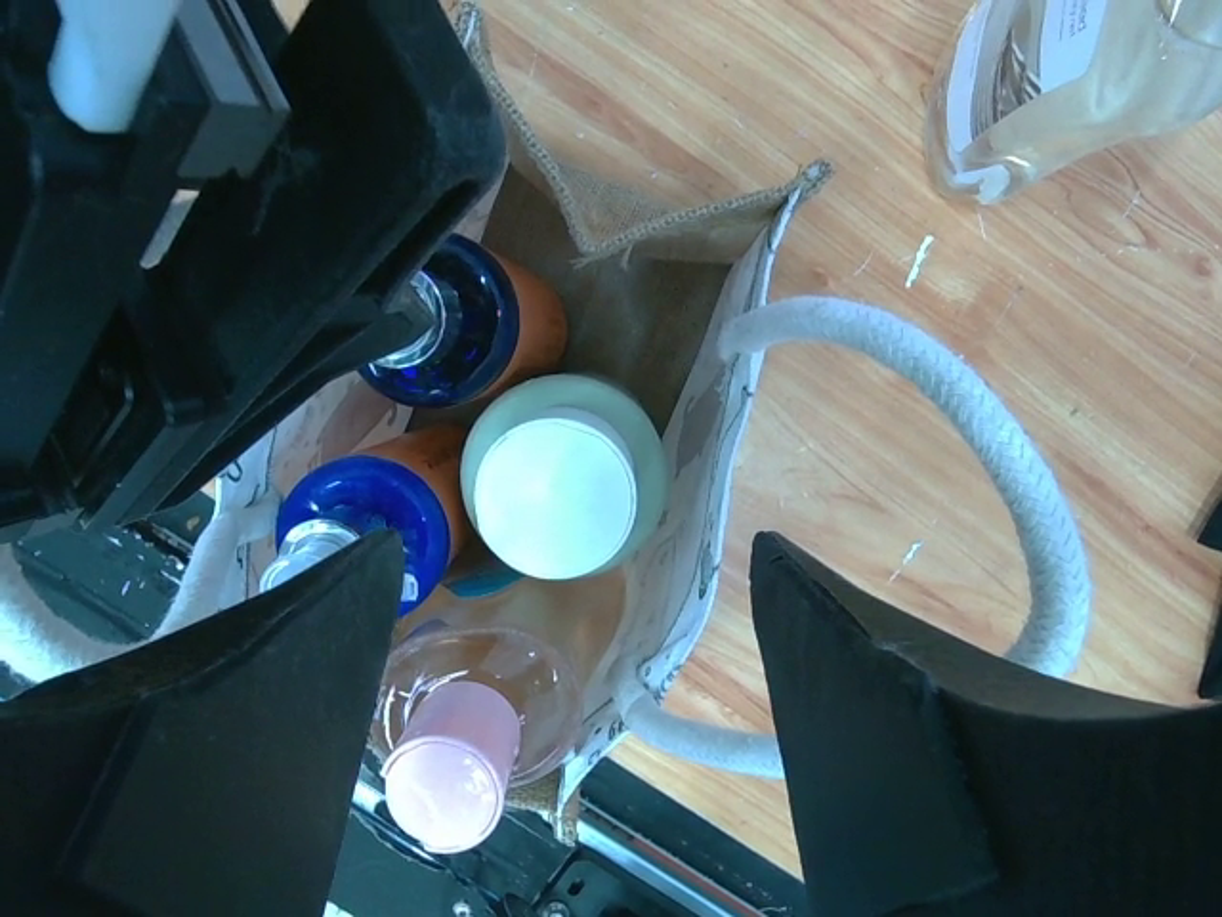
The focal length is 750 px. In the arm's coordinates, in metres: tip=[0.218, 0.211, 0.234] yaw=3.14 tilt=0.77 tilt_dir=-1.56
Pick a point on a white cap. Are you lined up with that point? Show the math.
White cap: at (554, 495)
Going straight down, the gripper lands at: (584, 501)
Gap right in the picture ≈ -0.009 m
Gap up in the picture ≈ 0.001 m
Picture right, in the arm's axes = (cos(yaw), sin(yaw)) = (cos(3.14), sin(3.14)) = (-1.000, 0.002)
Picture up, in the arm's axes = (-sin(yaw), cos(yaw)) = (-0.002, -1.000)
Move = gap right × picture right + gap up × picture up = -0.009 × (-1.000, 0.002) + 0.001 × (-0.002, -1.000) = (0.009, -0.001) m
Goal = tip + move = (0.218, 0.211) + (0.009, -0.001) = (0.227, 0.210) m
Distance to move = √(0.009² + (-0.001)²) = 0.009 m
Lined up (within 0.02 m)? 0.009 < 0.02, so yes
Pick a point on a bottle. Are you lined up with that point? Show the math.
Bottle: at (1045, 81)
Going straight down, the gripper lands at: (584, 501)
Gap right in the picture ≈ 0.154 m
Gap up in the picture ≈ 0.135 m
Picture right, in the arm's axes = (cos(yaw), sin(yaw)) = (cos(3.14), sin(3.14)) = (-1.000, 0.002)
Picture up, in the arm's axes = (-sin(yaw), cos(yaw)) = (-0.002, -1.000)
Move = gap right × picture right + gap up × picture up = 0.154 × (-1.000, 0.002) + 0.135 × (-0.002, -1.000) = (-0.154, -0.135) m
Goal = tip + move = (0.218, 0.211) + (-0.154, -0.135) = (0.064, 0.076) m
Distance to move = √((-0.154)² + (-0.135)²) = 0.205 m
Lined up (within 0.02 m)? 0.205 ≥ 0.02, so no
